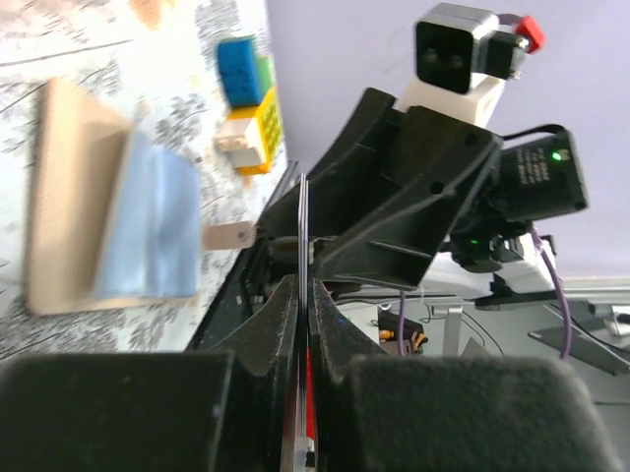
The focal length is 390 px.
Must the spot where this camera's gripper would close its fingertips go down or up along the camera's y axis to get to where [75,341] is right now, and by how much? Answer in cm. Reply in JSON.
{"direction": "down", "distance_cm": 3.1}

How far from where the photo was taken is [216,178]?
36.1 centimetres

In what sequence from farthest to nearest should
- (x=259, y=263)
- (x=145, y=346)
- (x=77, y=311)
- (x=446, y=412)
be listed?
1. (x=259, y=263)
2. (x=145, y=346)
3. (x=77, y=311)
4. (x=446, y=412)

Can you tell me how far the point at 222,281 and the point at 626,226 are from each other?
0.77 meters

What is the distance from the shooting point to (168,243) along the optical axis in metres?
0.25

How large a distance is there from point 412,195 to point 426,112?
65mm

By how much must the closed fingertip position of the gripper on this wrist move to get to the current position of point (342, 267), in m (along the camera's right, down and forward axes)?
(0.019, -0.003, 0.048)

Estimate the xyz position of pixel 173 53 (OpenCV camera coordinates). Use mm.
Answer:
(-101, -140, 288)

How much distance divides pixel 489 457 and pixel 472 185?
20.1cm

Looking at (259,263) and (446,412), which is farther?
(259,263)

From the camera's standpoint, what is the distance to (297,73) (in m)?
0.65

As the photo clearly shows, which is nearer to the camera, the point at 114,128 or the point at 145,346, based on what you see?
the point at 114,128

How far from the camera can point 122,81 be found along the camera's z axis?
0.23 meters

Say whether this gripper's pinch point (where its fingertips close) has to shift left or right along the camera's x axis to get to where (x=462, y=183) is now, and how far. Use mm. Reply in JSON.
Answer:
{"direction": "right", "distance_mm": 87}

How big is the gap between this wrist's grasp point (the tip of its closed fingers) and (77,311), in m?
0.11

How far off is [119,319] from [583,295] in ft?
2.86

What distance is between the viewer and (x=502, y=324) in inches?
36.25

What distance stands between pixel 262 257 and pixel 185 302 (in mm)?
188

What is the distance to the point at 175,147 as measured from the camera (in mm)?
287

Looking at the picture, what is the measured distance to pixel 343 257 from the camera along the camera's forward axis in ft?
0.64

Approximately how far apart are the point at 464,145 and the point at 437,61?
0.06 m

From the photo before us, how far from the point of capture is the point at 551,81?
60.0 cm

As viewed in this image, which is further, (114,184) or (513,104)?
(513,104)

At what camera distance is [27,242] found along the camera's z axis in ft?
0.52

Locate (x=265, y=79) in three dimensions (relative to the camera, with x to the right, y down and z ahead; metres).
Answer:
(-0.048, -0.180, 0.432)

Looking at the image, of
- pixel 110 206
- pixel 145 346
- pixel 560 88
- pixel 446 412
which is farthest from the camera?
pixel 560 88

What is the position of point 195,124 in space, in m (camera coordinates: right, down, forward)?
(-0.094, -0.096, 0.322)
